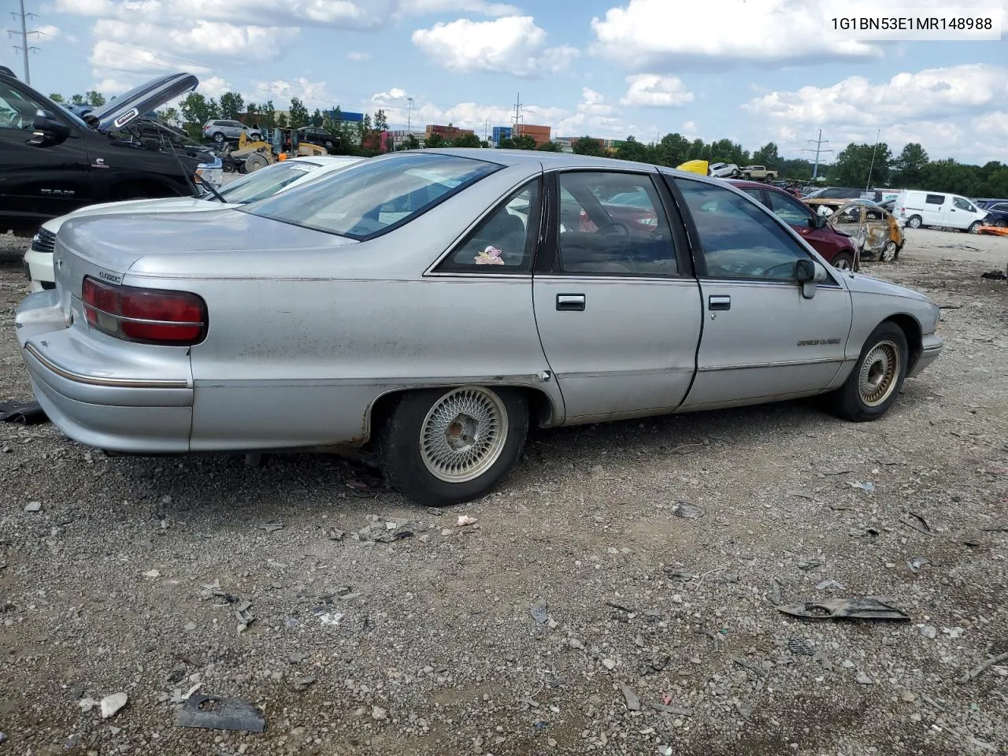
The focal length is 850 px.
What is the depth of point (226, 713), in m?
2.424
